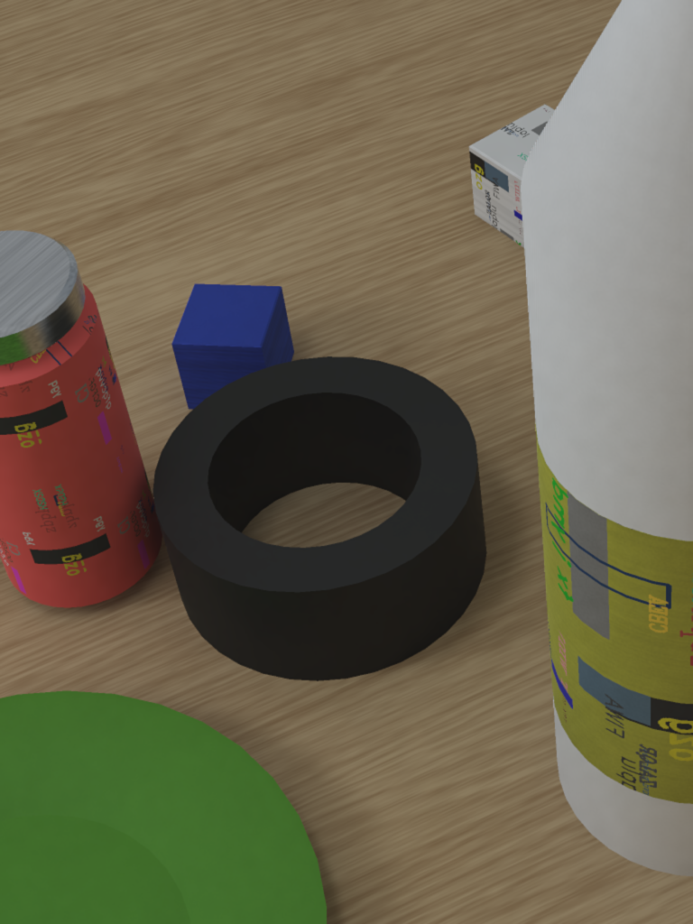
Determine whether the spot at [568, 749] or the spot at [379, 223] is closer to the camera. the spot at [568, 749]
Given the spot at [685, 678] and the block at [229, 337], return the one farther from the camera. the block at [229, 337]
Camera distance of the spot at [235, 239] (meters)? 0.790 m
